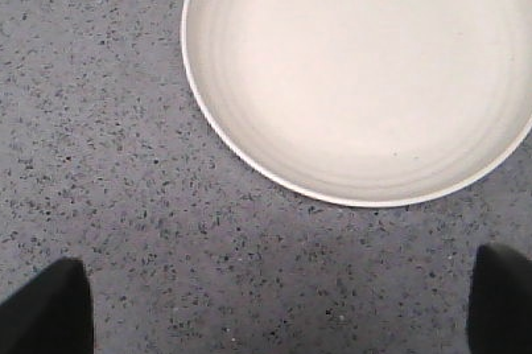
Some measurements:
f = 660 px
how much further does the gripper need to advance to be level with the white plate near (x=366, y=33)
Roughly is fine. Reply in plain English.
=> 10 in in the pointing direction.
In order to align with the white plate near (x=366, y=33), should the arm translate left or right? Reply in plain English.
=> I'm going with right.
